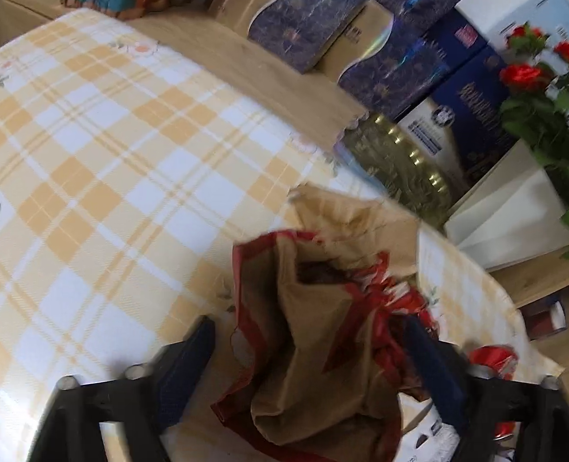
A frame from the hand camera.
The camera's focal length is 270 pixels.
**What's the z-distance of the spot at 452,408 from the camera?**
Its depth is about 2.2 in.

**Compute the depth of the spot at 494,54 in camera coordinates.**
11.3 in from the camera.

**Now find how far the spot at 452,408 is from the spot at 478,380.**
It's about 0.4 in.

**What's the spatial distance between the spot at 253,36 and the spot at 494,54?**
Roughly 16.1 in.

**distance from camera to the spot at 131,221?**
Maybe 5.0 in.

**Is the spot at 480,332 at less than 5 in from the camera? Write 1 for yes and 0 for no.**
0

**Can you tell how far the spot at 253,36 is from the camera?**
The spot at 253,36 sits about 13.8 in away.

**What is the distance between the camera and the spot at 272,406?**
About 3.2 in.

